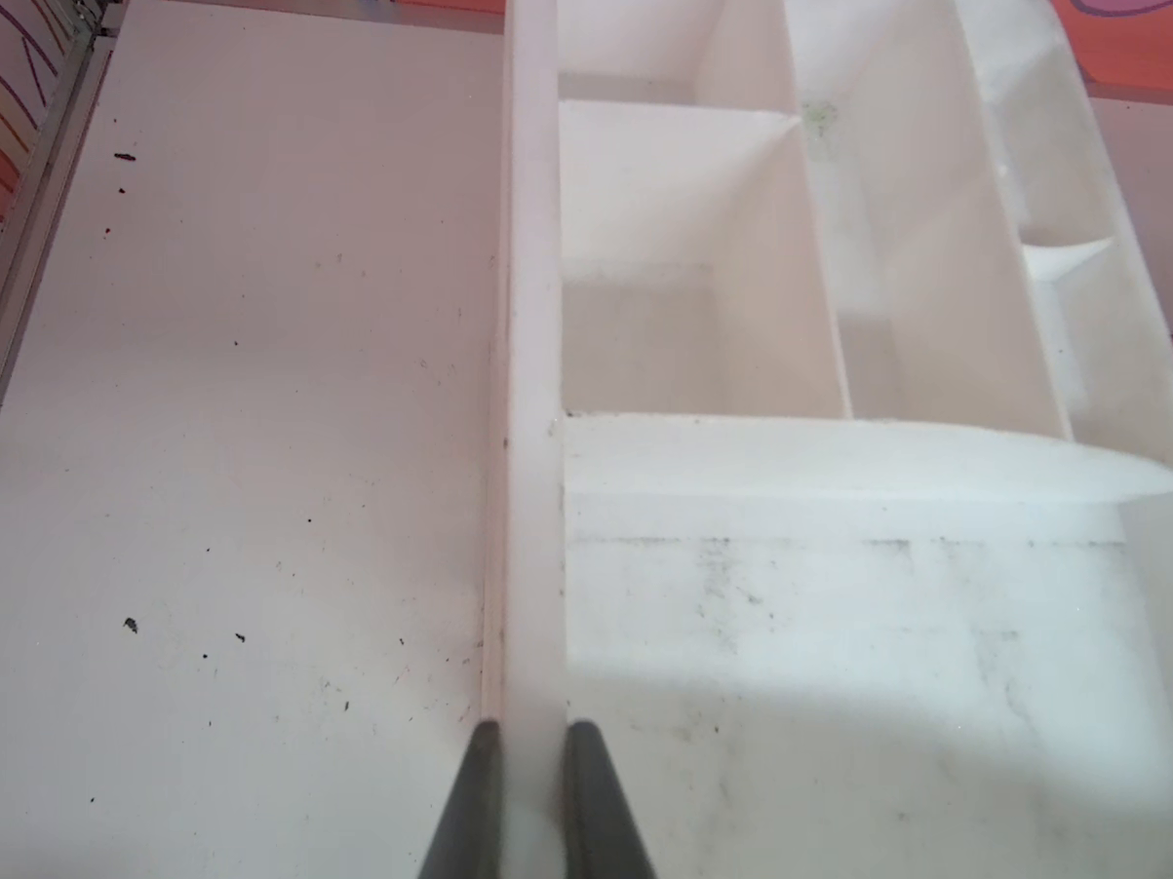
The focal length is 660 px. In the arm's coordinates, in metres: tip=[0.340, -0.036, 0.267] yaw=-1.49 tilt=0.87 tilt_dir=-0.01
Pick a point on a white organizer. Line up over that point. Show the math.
White organizer: at (530, 325)
Going straight down, the gripper lands at: (531, 762)
Error right in the image ≈ -0.001 m
Error up in the image ≈ 0.061 m
Image right, in the arm's axes = (cos(yaw), sin(yaw)) = (cos(-1.49), sin(-1.49)) = (0.081, -0.997)
Image up, in the arm's axes = (-sin(yaw), cos(yaw)) = (0.997, 0.081)
Move = error right * image right + error up * image up = -0.001 * (0.081, -0.997) + 0.061 * (0.997, 0.081) = (0.061, 0.006) m
New position = tip + move = (0.340, -0.036) + (0.061, 0.006) = (0.401, -0.030) m
Length of the move = sqrt(0.061^2 + 0.006^2) = 0.061 m
Lined up before moving (within 0.02 m)? 0.061 >= 0.02, so no
